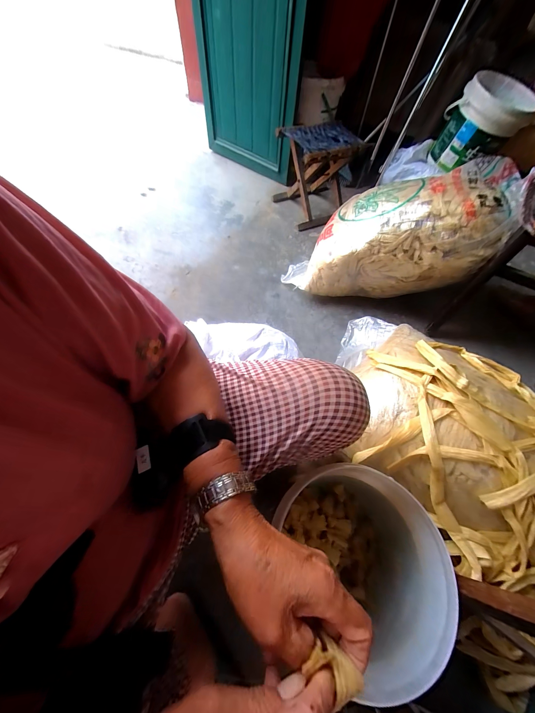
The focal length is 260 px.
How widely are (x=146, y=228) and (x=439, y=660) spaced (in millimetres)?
1513

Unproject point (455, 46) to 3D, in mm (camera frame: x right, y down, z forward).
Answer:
(857, -1413, 1173)

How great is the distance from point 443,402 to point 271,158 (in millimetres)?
1345

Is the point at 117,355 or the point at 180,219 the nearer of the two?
the point at 117,355

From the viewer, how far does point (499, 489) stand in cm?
45.4

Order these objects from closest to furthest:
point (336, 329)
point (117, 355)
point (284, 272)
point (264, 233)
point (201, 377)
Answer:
point (117, 355), point (201, 377), point (336, 329), point (284, 272), point (264, 233)

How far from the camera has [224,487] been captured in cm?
21.2

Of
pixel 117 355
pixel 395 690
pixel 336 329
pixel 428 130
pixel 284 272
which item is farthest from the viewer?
pixel 428 130

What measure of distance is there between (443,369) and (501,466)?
0.643ft

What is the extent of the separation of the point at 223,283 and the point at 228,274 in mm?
54

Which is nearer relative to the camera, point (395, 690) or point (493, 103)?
point (395, 690)

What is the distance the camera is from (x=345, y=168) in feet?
4.229

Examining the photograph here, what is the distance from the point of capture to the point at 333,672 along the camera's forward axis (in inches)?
6.76

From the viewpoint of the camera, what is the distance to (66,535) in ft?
0.553

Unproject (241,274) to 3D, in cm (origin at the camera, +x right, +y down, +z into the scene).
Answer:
(-10.1, -32.2, 100.7)

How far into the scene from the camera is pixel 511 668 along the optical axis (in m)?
0.460

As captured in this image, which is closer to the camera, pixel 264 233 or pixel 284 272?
pixel 284 272

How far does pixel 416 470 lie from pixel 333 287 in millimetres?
614

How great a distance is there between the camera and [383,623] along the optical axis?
42.3cm

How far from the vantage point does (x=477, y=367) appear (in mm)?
624

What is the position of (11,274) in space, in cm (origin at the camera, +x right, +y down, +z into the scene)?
(-13.3, -4.2, 13.4)

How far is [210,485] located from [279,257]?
3.319ft

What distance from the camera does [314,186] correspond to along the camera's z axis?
134.4cm
